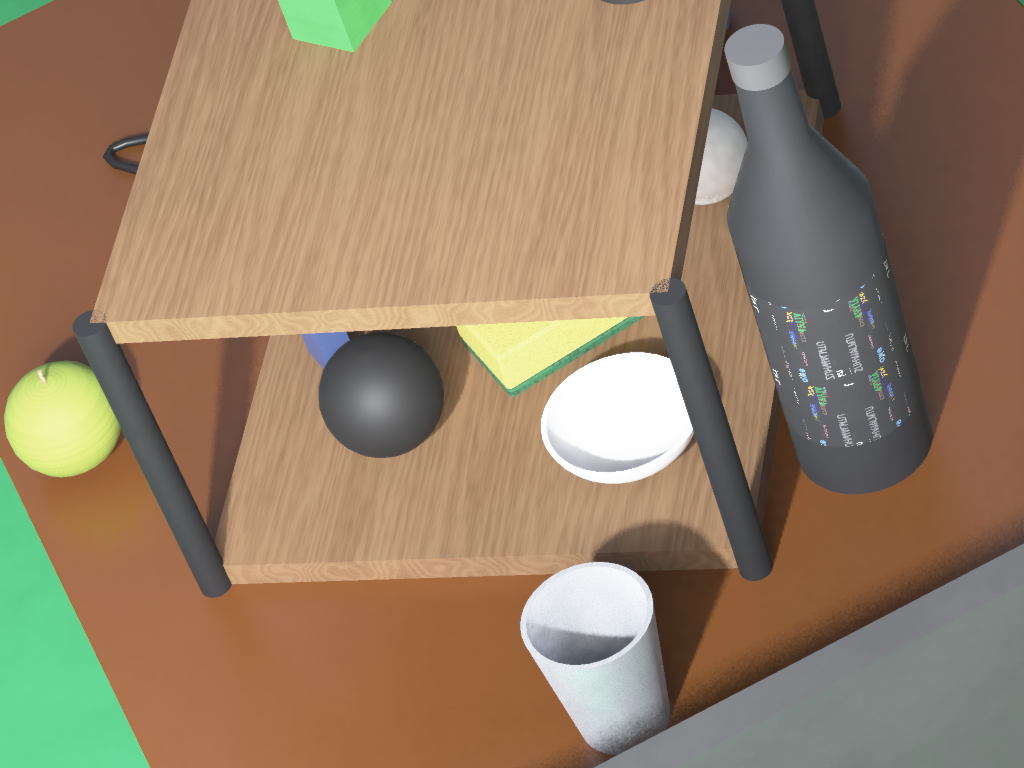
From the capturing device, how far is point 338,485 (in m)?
2.128

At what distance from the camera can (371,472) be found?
6.982ft

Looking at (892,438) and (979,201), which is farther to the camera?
(979,201)

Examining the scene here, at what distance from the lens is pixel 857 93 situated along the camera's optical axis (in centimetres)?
226.1

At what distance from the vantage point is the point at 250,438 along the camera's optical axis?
2.170m

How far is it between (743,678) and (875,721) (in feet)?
1.056

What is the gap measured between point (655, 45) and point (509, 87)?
0.081 m

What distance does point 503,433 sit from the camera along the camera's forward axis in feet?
6.964

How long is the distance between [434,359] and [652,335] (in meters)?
0.129

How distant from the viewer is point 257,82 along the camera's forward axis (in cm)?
206.4

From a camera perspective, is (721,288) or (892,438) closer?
(892,438)

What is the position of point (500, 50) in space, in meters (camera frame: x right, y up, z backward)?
(-0.006, 0.180, -2.031)

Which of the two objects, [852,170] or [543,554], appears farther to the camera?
[543,554]

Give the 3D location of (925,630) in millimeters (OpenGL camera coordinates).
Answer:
(180, -107, -1643)

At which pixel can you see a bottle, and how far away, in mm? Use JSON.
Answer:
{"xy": [821, 286], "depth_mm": 1931}

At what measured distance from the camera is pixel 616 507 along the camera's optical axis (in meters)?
2.064

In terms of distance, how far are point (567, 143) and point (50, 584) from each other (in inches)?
49.13

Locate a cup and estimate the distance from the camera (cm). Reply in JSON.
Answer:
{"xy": [600, 653], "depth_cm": 198.4}

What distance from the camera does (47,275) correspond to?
2333mm
